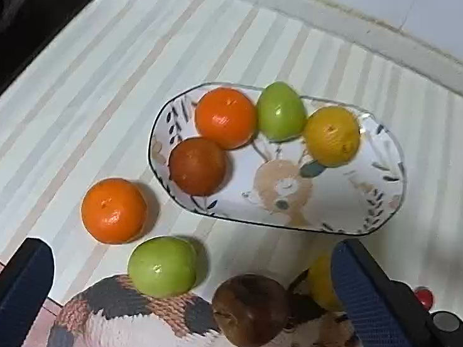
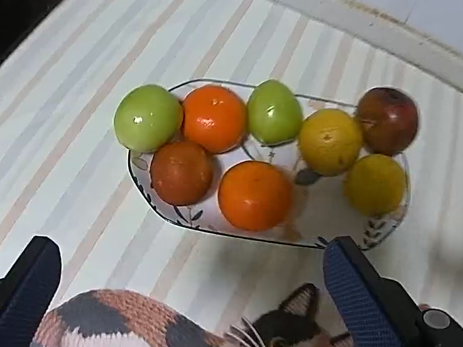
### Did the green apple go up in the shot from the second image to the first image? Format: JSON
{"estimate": "no"}

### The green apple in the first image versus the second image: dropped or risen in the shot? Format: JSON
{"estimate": "dropped"}

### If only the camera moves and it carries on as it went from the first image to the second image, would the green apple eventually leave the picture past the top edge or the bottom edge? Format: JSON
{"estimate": "the top edge"}

